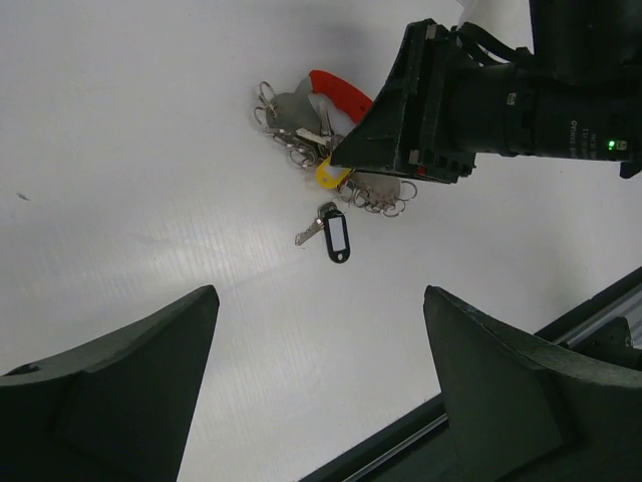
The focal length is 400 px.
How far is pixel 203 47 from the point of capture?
0.31 meters

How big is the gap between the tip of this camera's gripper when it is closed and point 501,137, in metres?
0.17

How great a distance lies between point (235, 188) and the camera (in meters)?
0.32

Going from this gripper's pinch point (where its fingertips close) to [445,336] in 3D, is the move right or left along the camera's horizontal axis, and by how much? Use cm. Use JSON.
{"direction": "right", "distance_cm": 4.0}

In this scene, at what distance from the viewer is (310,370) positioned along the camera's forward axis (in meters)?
0.34

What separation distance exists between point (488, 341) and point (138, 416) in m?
0.08

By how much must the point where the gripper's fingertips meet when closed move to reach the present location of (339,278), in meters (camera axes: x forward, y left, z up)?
(0.207, -0.016, -0.011)

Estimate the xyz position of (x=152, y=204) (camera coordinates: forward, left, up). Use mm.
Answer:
(285, 124, 31)

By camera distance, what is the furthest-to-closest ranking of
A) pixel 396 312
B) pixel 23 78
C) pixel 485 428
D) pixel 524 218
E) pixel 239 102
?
pixel 524 218 > pixel 396 312 > pixel 239 102 > pixel 23 78 > pixel 485 428

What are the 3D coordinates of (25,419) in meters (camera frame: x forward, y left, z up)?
(0.055, 0.042, -0.024)

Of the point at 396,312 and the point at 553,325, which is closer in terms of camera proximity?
the point at 396,312

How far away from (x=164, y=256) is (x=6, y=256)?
0.305 ft

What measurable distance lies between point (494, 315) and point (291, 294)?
0.26m

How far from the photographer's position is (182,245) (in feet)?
0.96

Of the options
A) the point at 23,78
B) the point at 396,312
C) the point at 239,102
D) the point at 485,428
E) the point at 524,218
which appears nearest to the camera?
the point at 485,428

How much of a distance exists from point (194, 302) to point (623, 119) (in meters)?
0.21

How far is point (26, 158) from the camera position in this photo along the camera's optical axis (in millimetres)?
251

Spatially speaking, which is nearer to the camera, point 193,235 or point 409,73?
point 409,73

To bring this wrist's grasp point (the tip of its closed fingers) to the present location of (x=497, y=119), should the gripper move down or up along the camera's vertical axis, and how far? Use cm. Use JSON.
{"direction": "up", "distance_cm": 9.3}

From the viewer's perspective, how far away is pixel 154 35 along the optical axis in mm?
292

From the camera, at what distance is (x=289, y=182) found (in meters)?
0.34

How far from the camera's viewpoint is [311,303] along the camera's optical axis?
342 mm

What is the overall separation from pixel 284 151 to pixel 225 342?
16.5cm

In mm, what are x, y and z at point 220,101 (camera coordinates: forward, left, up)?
(312, 82, 116)

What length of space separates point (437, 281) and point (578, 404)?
14.31 inches

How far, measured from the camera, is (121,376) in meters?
0.08

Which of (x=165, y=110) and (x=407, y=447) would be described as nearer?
(x=165, y=110)
